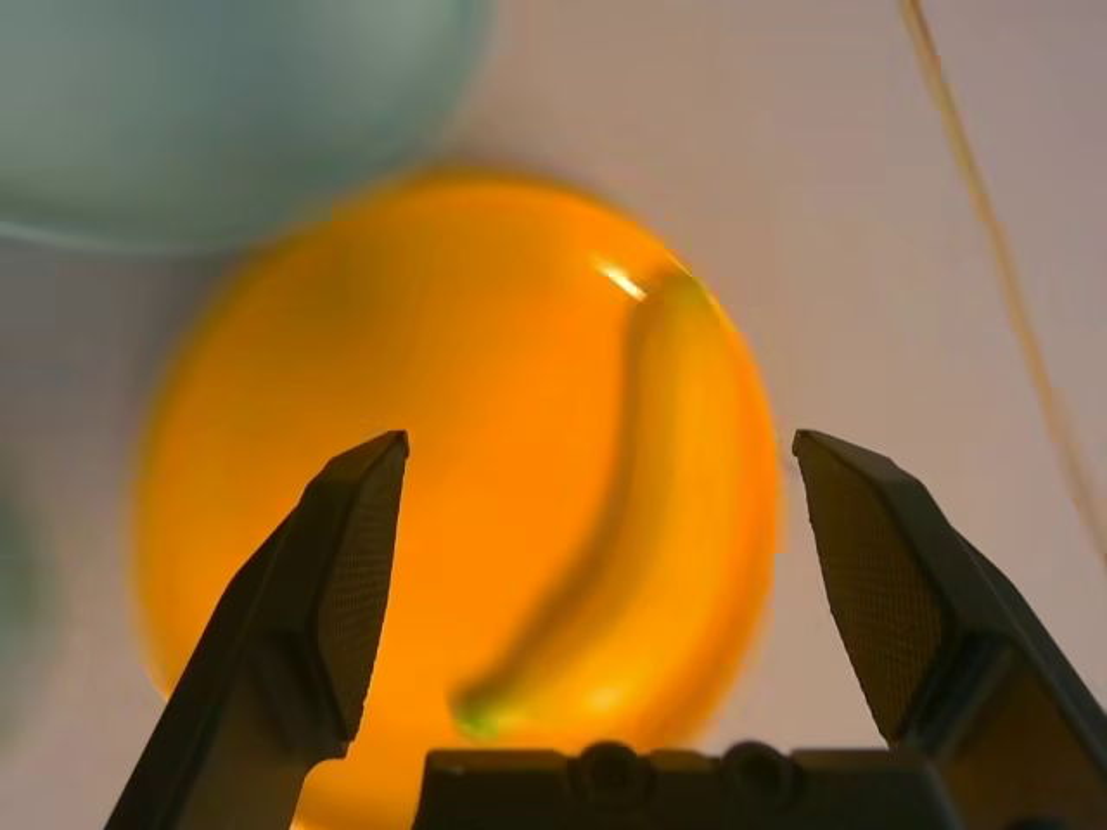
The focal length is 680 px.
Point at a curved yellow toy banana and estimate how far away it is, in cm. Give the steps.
Position in the image: (585, 649)
Edges: (561, 720), (733, 343)
Span in pixels = sqrt((733 - 561)^2 + (720 - 343)^2) = 414 px
Actual span: about 14.4 cm
Distance = focal length * actual span / span in pixels = 680 * 14.4 / 414 = 23.7 cm
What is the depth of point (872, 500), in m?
0.10
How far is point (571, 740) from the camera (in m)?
0.23
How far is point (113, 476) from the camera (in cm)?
17.2
